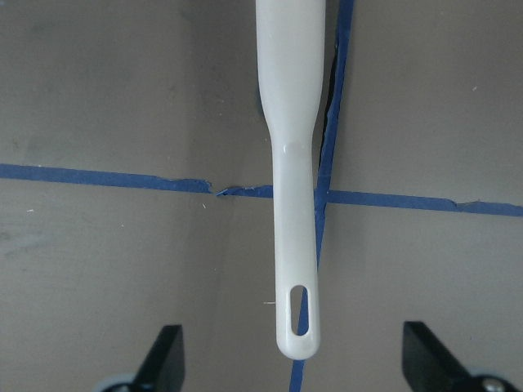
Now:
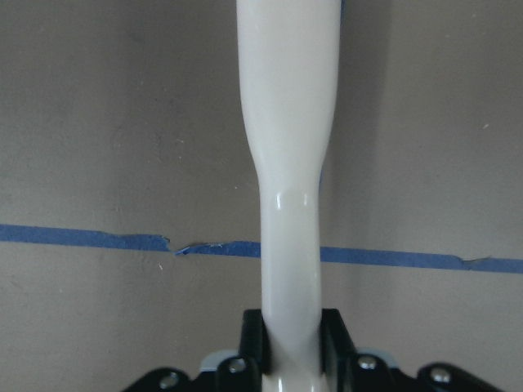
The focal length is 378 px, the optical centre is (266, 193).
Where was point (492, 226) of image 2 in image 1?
[480, 174]
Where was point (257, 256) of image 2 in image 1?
hidden
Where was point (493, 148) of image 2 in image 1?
[481, 107]
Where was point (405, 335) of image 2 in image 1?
[406, 267]
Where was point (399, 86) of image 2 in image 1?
[402, 54]
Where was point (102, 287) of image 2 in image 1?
[156, 223]
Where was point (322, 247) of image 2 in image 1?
[337, 191]
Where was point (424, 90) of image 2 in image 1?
[423, 57]
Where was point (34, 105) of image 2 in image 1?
[103, 70]
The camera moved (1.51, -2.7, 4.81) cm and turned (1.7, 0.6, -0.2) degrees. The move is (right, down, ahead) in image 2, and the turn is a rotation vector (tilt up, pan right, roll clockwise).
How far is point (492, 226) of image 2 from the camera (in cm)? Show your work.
Same point in image 1: (480, 174)
Lens distortion: small
With the camera's turn undone = (480, 174) rotated by (-1.7, -0.6, 0.2) degrees = (475, 186)
Shift in y = 186 - 226 = -40 px
Pixels from centre = 186 - 193 = -7 px
Depth = (focal length × move down - pixels from centre × move ahead) / shift = (378 × (-2.7) - (-7) × 4.81) / (-40) = (-1020.6 - (-33.67)) / (-40) = -986.93 / (-40) = 24.7 cm
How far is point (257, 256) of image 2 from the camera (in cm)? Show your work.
Same point in image 1: hidden, so can't triangulate
Depth by eye ≈ 23.4 cm
